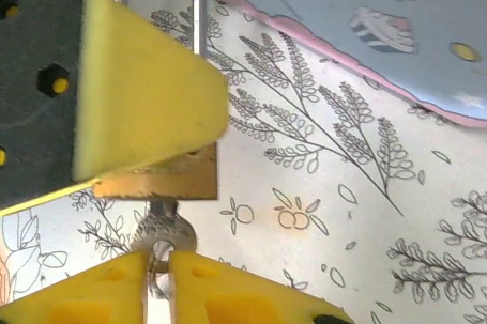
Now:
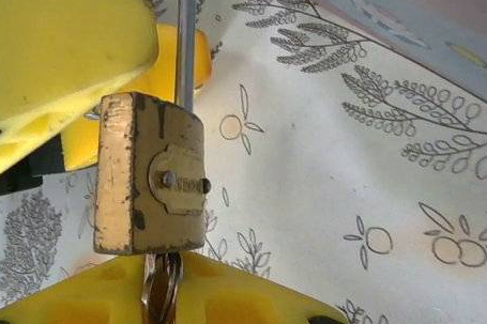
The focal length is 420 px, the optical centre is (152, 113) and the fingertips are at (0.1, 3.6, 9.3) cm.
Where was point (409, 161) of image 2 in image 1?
[268, 159]
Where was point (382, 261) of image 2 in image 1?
[245, 228]
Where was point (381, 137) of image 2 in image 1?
[251, 142]
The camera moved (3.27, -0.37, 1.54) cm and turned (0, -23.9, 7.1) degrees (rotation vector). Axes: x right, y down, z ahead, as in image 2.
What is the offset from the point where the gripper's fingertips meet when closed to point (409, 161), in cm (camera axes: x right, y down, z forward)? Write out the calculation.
Same point in image 1: (268, 159)
Lens distortion: small
Corrected for the turn = (268, 159) rotated by (0, 23.9, -7.1) degrees = (503, 139)
Parallax in x = 503 - 409 = 94 px
Pixels from centre = 503 - 152 = 351 px
Depth = (focal length * move right - pixels from centre * move ahead) / parallax = (420 * 3.27 - 351 * 1.54) / 94 = (1373.4 - 540.54) / 94 = 832.86 / 94 = 8.9 cm
Right of the camera = (x - centre x) * depth / focal length = (409 - 152) * 8.9 / 420 = 5.4 cm
Down from the camera = (y - centre y) * depth / focal length = (161 - 113) * 8.9 / 420 = 1.0 cm
From the fingertips = (right, down, depth) - fingertips = (5.4, 1.0, 8.9) - (0.1, 3.6, 9.3) = (5.3, -2.6, -0.4) cm
Would the fingertips close on that exact spot? no
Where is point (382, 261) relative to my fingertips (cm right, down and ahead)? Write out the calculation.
Same point in image 1: (245, 228)
Lens distortion: small
Corrected for the turn = (245, 228) rotated by (0, 23.9, -7.1) degrees = (479, 226)
Parallax in x = 479 - 382 = 97 px
Pixels from centre = 479 - 152 = 327 px
Depth = (focal length * move right - pixels from centre * move ahead) / parallax = (420 * 3.27 - 327 * 1.54) / 97 = (1373.4 - 503.58) / 97 = 869.82 / 97 = 9.0 cm
Right of the camera = (x - centre x) * depth / focal length = (382 - 152) * 9.0 / 420 = 4.9 cm
Down from the camera = (y - centre y) * depth / focal length = (261 - 113) * 9.0 / 420 = 3.2 cm
From the fingertips = (right, down, depth) - fingertips = (4.9, 3.2, 9.0) - (0.1, 3.6, 9.3) = (4.8, -0.4, -0.3) cm
Would the fingertips close on that exact spot? maybe
